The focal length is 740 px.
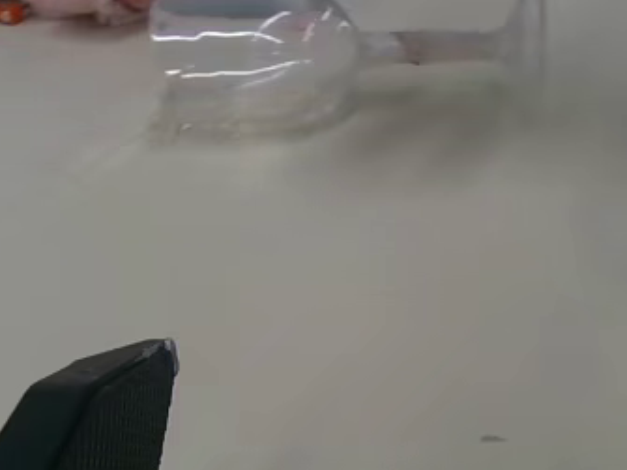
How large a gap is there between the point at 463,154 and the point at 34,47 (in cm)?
31.2

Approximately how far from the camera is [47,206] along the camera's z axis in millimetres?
332

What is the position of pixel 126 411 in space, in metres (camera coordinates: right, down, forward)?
(-0.021, 0.020, 0.084)

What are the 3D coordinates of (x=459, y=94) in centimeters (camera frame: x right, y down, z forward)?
(7.8, -7.4, 40.1)

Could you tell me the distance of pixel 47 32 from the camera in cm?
53.6

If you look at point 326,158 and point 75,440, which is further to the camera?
point 326,158

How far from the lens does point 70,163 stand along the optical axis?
0.365 meters

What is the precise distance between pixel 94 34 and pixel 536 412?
42.3 cm

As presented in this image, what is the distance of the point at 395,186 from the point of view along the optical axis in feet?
1.067

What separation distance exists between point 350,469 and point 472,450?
3.4 centimetres

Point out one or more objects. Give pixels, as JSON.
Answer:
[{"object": "wine glass", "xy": [253, 36]}]

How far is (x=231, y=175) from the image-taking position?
0.343 metres

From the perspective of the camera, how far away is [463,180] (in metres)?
0.325

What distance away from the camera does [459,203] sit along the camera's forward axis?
310mm

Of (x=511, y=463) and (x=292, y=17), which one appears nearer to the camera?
(x=511, y=463)

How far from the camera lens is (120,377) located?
84 mm

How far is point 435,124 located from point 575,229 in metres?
0.108

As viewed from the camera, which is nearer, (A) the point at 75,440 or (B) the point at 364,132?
(A) the point at 75,440
